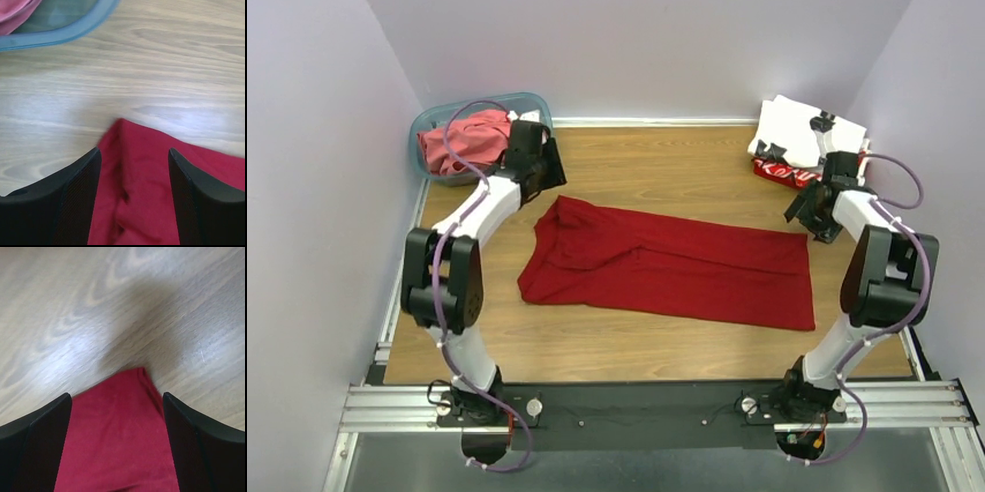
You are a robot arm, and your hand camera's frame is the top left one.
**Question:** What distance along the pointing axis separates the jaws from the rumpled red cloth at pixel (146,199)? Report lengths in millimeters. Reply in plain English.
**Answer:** Measured along the approach axis, the fingertips are short of the rumpled red cloth at pixel (146,199) by 15 mm.

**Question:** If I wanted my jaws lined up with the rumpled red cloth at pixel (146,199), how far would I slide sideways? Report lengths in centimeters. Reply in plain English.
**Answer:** Measured left/right from the fingertips, the rumpled red cloth at pixel (146,199) sits 1.2 cm right.

